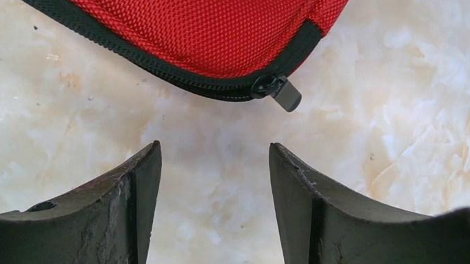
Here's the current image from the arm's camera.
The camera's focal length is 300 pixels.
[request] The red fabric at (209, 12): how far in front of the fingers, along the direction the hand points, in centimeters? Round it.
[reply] 2 cm
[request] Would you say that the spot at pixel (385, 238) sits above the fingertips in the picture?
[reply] no
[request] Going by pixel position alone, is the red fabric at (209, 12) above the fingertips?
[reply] yes
